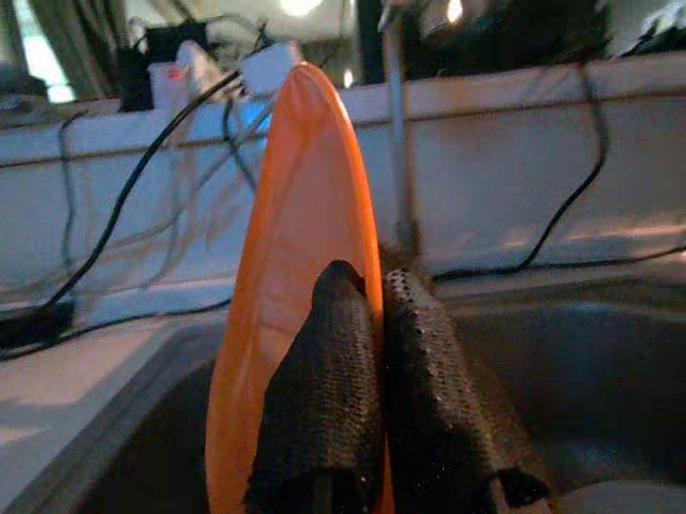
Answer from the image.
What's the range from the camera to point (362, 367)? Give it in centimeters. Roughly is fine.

6 cm

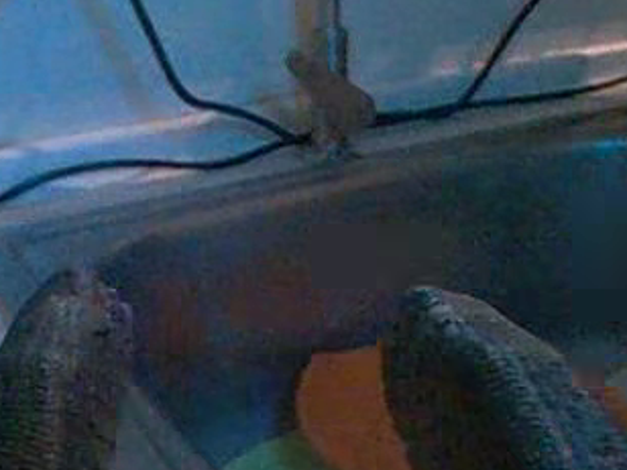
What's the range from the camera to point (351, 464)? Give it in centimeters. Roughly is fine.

46 cm

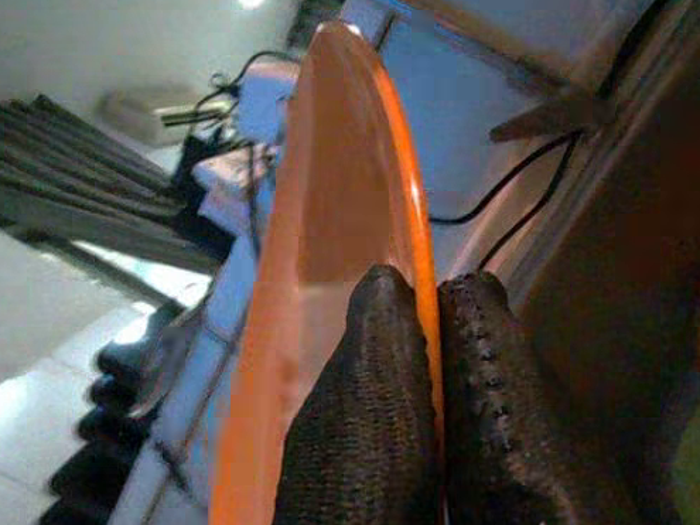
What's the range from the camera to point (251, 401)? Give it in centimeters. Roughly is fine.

24 cm

